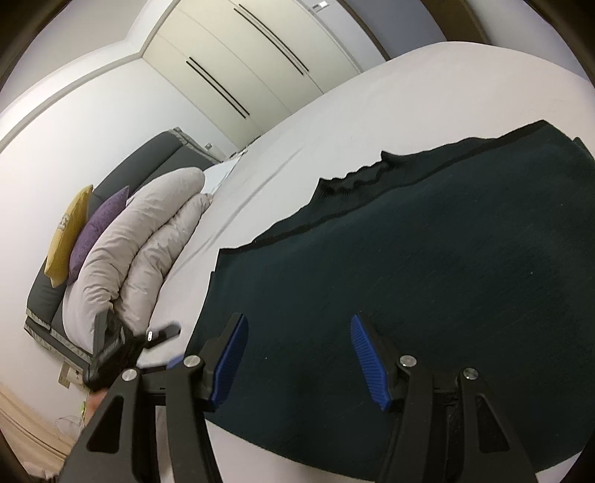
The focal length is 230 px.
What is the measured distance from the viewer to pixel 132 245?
2.071ft

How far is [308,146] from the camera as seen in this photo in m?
0.53

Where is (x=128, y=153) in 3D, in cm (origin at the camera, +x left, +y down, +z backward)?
(149.6, -93.2, -146.7)

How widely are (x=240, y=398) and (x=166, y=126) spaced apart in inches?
99.17

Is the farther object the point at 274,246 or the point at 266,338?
the point at 274,246

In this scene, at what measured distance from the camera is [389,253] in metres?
0.17

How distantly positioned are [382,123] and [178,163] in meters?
1.84

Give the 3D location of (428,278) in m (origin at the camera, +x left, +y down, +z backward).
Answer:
(-0.088, 0.014, -0.133)

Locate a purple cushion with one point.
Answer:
[99, 230]

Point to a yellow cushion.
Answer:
[69,238]

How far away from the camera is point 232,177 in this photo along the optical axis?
3.348 ft

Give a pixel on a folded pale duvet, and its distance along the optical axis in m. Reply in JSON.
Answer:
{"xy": [141, 242], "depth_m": 0.670}

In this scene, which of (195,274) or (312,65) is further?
(312,65)

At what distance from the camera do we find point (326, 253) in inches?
8.28

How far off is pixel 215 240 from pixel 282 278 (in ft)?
1.16

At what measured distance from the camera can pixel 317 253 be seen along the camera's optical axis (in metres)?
0.22

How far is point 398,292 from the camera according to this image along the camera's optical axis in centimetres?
14.3

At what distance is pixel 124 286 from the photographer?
596mm

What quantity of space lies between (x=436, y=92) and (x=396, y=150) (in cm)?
23.1

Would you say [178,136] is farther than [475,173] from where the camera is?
Yes
